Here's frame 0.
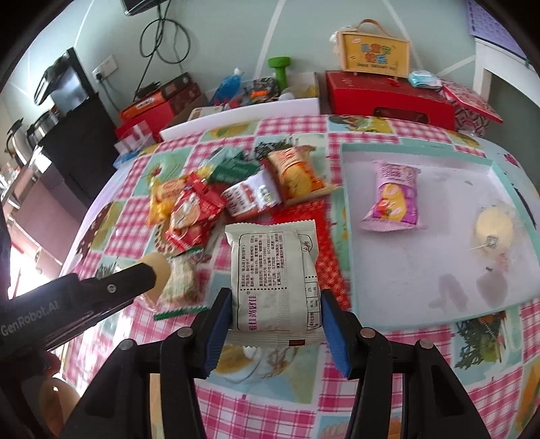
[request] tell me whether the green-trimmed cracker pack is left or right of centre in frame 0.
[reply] left
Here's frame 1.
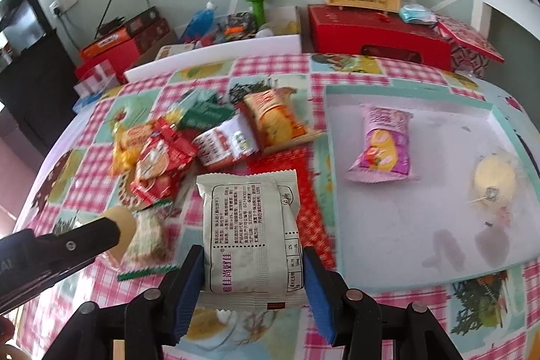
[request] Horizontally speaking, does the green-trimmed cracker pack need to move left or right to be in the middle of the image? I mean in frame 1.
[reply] right
